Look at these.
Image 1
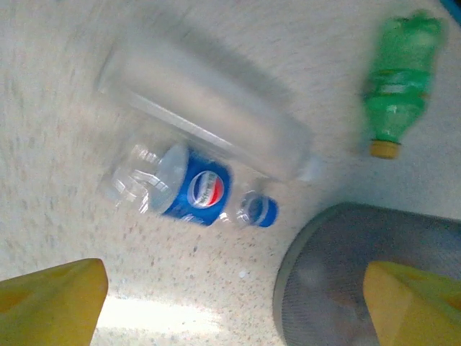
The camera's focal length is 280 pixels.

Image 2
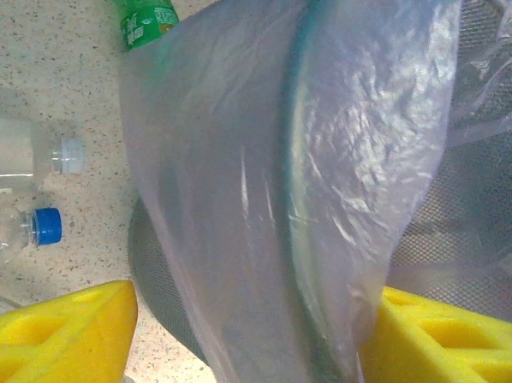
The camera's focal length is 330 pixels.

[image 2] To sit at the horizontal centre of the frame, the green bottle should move right.
